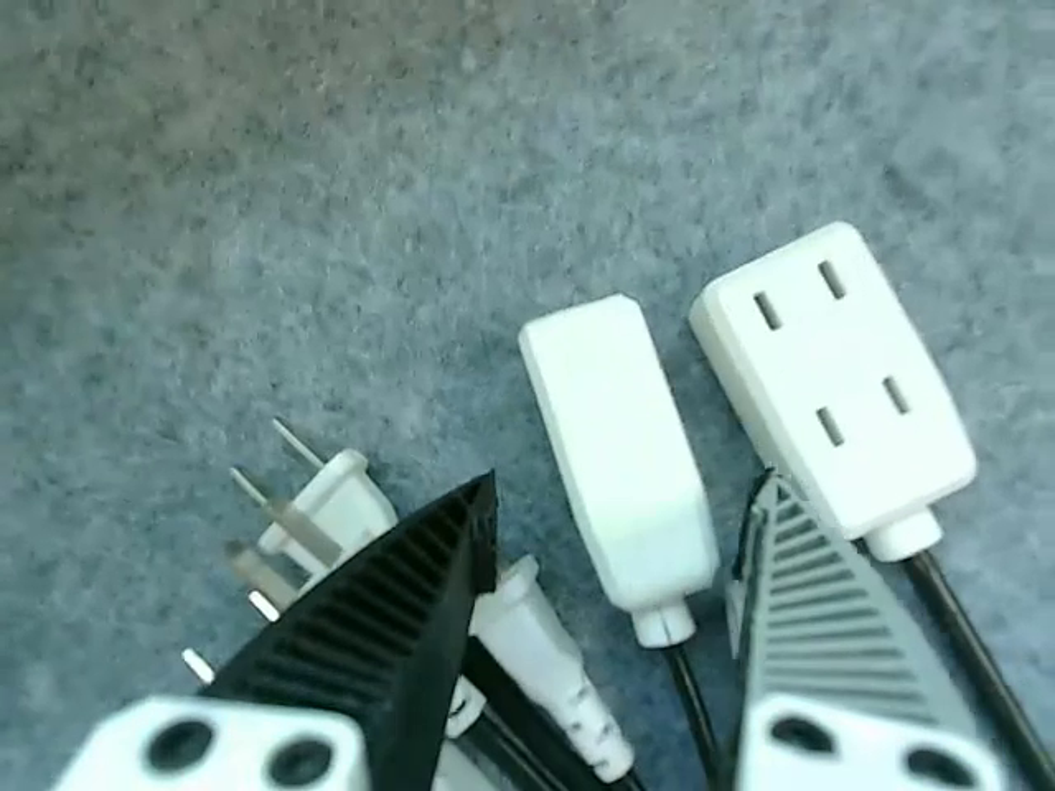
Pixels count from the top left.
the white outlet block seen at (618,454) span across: 2 centimetres.
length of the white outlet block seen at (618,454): 6 centimetres.
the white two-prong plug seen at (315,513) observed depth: 14 centimetres.
